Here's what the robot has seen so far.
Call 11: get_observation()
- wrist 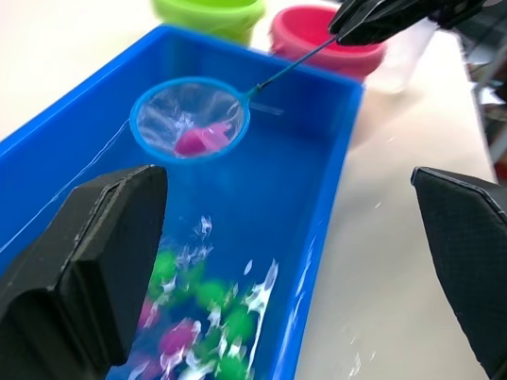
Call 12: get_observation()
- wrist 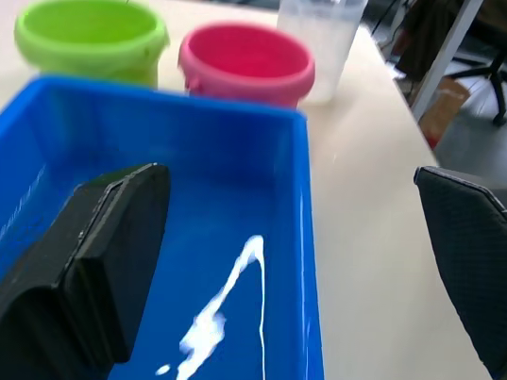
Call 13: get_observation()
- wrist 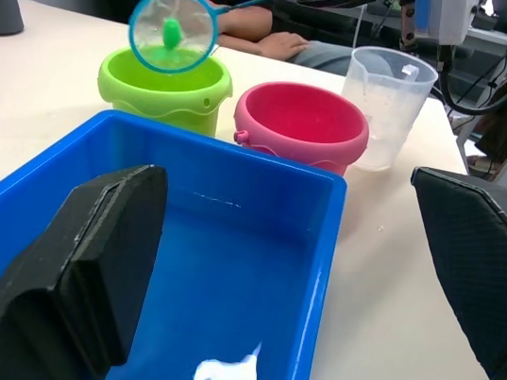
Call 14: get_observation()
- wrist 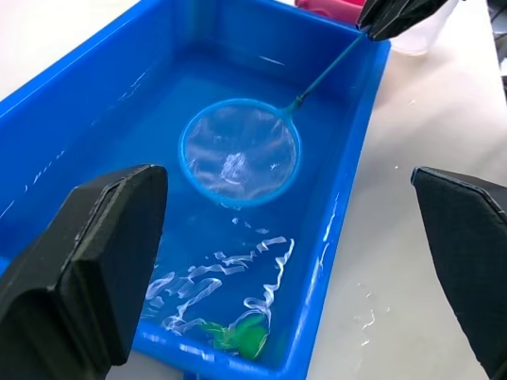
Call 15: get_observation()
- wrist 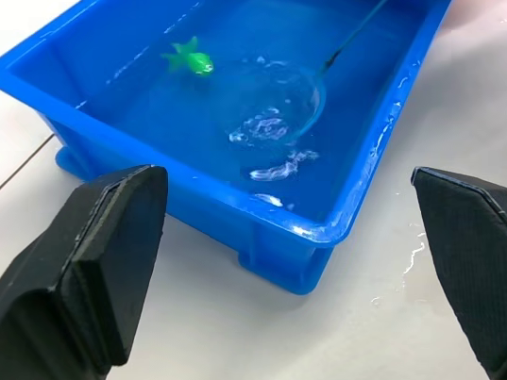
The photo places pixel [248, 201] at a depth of 0.153 m.
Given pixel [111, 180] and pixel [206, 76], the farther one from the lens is pixel [206, 76].
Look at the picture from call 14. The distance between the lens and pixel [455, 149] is 0.384 m.
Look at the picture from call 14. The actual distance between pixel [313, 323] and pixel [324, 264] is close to 0.029 m.
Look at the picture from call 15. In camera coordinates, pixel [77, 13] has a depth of 0.216 m.
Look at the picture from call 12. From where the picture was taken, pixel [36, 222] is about 0.253 m away.
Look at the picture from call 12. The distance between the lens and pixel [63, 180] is 0.283 m.
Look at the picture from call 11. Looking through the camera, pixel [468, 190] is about 0.072 m away.
